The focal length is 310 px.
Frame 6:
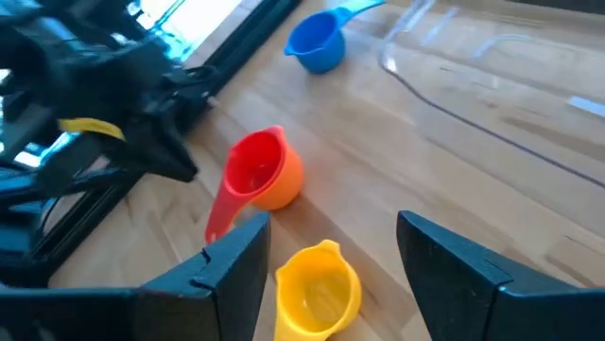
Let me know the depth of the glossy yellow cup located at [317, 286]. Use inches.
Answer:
Approximately 11.6 inches.
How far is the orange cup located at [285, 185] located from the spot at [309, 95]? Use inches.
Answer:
Best guess: 6.2 inches.
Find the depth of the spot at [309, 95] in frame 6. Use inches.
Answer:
Roughly 16.8 inches from the viewpoint.
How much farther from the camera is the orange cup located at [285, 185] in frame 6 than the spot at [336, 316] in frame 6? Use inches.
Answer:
The orange cup located at [285, 185] in frame 6 is 2.1 inches farther back.
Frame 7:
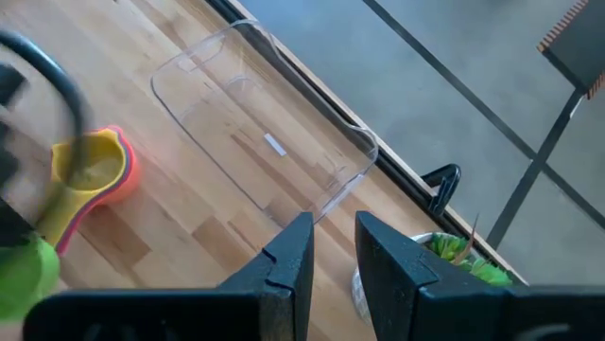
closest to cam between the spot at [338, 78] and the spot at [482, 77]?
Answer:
The spot at [338, 78].
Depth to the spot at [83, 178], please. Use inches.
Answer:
I'd estimate 14.3 inches.
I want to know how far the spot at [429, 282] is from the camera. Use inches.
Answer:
2.4 inches from the camera.
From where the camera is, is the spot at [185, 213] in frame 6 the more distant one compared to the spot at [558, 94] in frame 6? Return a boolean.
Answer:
true
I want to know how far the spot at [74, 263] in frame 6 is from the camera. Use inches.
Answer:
That's 20.0 inches.
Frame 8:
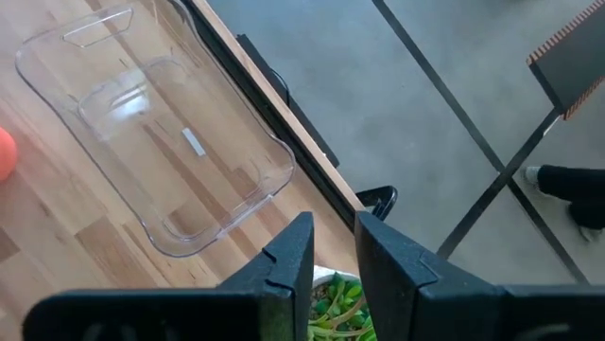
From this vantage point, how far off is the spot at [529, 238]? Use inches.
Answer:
It's 68.7 inches away.
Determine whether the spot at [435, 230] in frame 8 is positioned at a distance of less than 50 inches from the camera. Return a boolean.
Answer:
false
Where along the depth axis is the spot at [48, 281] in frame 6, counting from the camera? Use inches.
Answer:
I'd say 20.5 inches.
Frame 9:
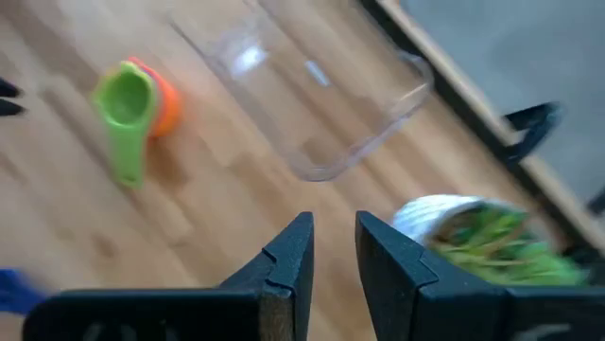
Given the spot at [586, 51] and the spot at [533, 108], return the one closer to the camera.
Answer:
The spot at [533, 108], I think.
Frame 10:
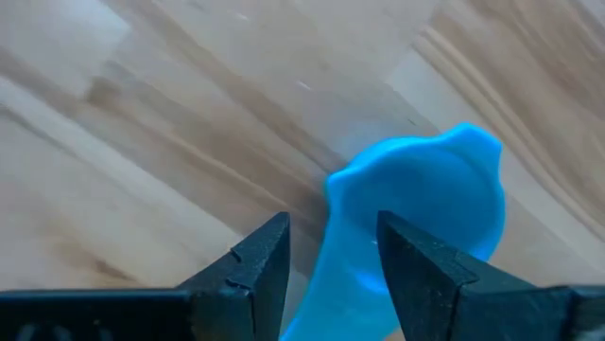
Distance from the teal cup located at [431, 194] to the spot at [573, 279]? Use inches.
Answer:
Just about 4.5 inches.
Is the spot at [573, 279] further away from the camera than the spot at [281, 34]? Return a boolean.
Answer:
true
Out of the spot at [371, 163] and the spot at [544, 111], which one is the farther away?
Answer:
The spot at [544, 111] is further away.
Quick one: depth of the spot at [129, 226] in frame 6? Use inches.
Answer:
It's roughly 19.1 inches from the lens.
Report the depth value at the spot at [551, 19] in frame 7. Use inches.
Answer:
The camera is 86.7 inches from the spot at [551, 19] in frame 7.
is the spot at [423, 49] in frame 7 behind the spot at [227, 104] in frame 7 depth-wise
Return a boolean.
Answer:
true
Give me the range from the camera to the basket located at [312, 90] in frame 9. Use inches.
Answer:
Looks like 16.3 inches.
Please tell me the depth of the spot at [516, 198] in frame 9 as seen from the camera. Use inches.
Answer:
Close to 15.9 inches.
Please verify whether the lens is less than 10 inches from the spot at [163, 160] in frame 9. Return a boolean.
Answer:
false
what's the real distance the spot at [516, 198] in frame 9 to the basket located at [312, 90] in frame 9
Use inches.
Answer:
It comes to 12.1 inches.
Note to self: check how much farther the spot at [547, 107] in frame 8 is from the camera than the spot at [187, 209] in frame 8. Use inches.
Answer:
Just about 64.2 inches.
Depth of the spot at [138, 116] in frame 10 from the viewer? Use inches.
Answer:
It's roughly 4.7 inches from the lens.
